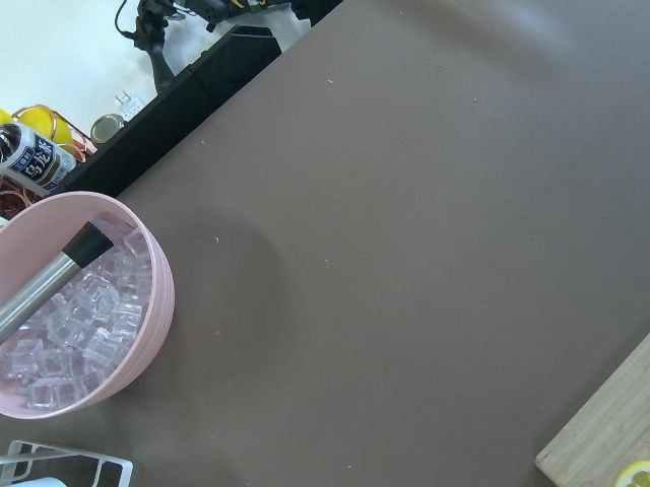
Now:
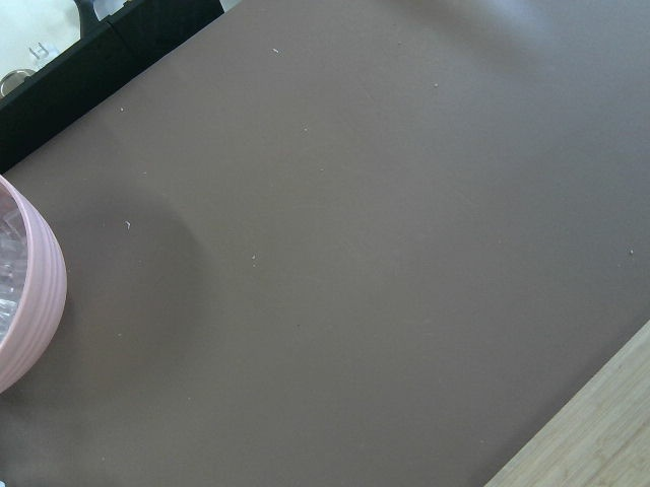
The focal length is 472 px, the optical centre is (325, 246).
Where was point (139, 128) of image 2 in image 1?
[219, 157]
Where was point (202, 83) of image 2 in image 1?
[269, 115]
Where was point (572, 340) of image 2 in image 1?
[617, 313]
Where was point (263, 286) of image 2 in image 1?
[337, 284]
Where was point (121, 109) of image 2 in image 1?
[202, 142]
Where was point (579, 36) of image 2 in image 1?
[602, 44]
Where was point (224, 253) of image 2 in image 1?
[301, 258]
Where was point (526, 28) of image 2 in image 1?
[553, 42]
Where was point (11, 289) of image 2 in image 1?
[134, 296]
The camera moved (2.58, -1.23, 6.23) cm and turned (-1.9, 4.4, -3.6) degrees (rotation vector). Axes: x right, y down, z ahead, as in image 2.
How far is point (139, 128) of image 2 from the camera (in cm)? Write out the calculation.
Same point in image 1: (219, 157)
Lens distortion: small
Without the rotation = (219, 157) rotated by (1.9, -4.4, 3.6) degrees = (186, 131)
Parallax in x = 186 - 139 = 47 px
Pixels from centre = 186 - 325 = -139 px
Depth = (focal length * move right - pixels from centre * move ahead) / parallax = (472 * 2.58 - (-139) * 6.23) / 47 = (1217.76 - (-865.97)) / 47 = 2083.73 / 47 = 44.3 cm
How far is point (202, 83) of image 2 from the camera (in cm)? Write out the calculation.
Same point in image 1: (269, 115)
Lens distortion: small
Without the rotation = (269, 115) rotated by (1.9, -4.4, 3.6) degrees = (240, 92)
Parallax in x = 240 - 202 = 38 px
Pixels from centre = 240 - 325 = -85 px
Depth = (focal length * move right - pixels from centre * move ahead) / parallax = (472 * 2.58 - (-85) * 6.23) / 38 = (1217.76 - (-529.55)) / 38 = 1747.31 / 38 = 46.0 cm
